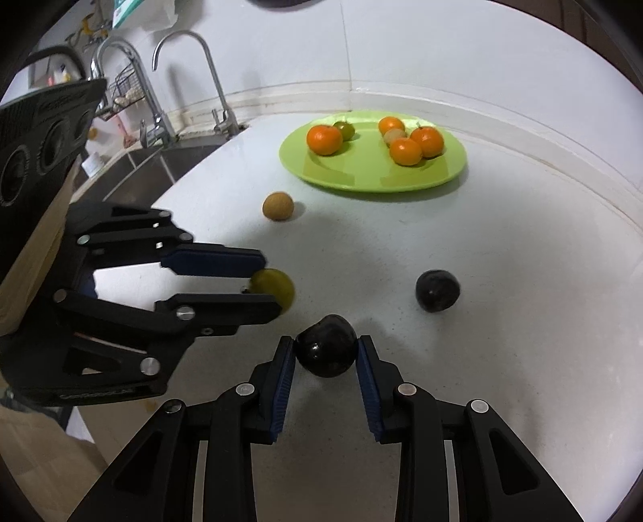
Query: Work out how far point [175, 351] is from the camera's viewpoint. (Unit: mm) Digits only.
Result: 76
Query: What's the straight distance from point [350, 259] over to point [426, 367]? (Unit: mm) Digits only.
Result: 93
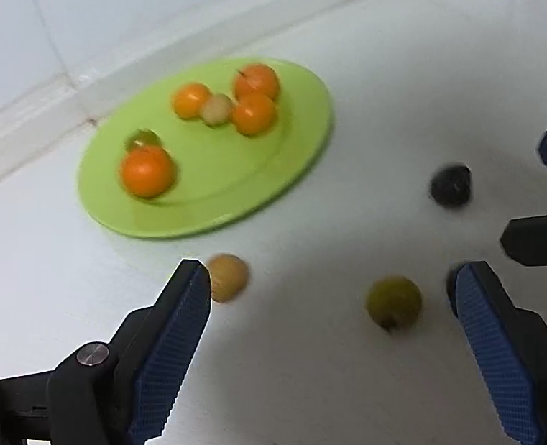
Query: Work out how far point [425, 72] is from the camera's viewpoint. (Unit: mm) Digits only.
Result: 361
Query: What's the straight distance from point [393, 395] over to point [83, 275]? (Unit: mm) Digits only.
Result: 222
